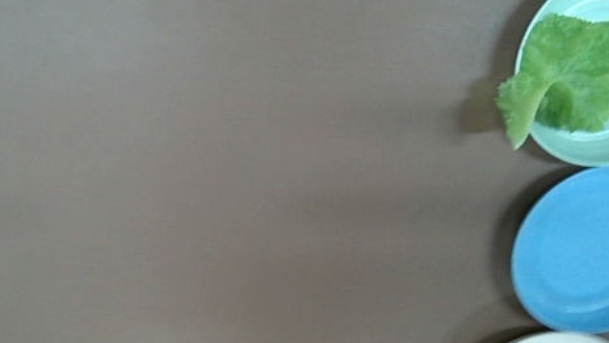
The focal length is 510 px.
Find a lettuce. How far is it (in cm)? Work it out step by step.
Pixel: (572, 79)
Endpoints: (551, 15), (576, 130)
Apparent size = √((576 − 551)² + (130 − 15)²) = 118 px
Physical size ≈ 11.7 cm
Distance = focal length × physical size / apparent size = 510 × 11.7 / 118 = 50.6 cm
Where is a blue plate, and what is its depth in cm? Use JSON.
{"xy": [596, 247], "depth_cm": 57.4}
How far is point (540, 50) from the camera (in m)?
0.498
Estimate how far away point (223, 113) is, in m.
0.533
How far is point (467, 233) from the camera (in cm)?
57.5
